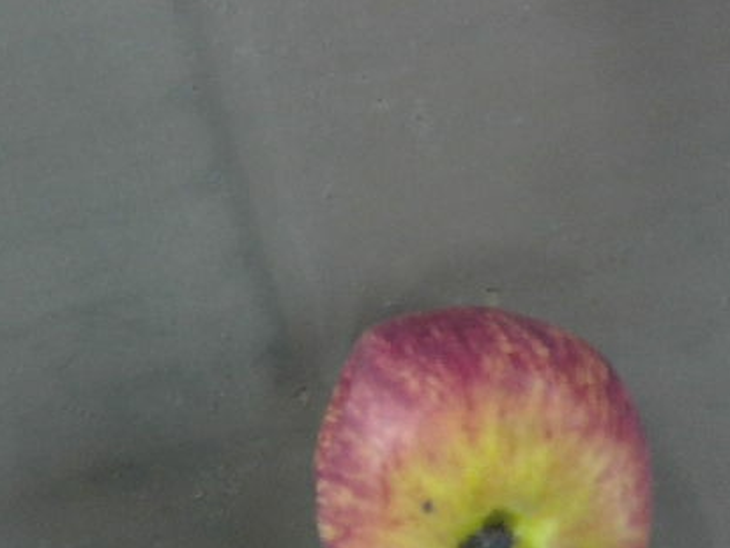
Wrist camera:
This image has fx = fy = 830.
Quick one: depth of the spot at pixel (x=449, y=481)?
Approximately 130 mm.
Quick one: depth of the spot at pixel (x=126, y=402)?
Approximately 191 mm.
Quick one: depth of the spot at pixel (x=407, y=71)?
Approximately 182 mm.
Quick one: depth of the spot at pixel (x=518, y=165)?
Approximately 185 mm.
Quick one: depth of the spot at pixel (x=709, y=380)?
Approximately 192 mm.
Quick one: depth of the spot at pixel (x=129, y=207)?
Approximately 185 mm.
